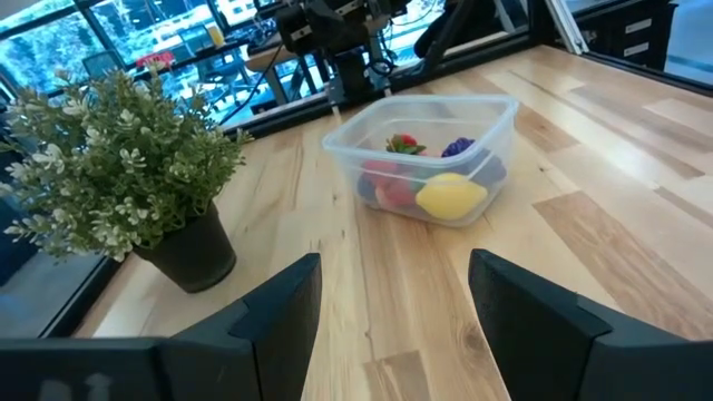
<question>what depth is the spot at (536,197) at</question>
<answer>around 337 mm</answer>
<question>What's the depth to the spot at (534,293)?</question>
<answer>around 74 mm</answer>
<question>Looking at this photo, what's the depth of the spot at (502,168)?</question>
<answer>around 345 mm</answer>
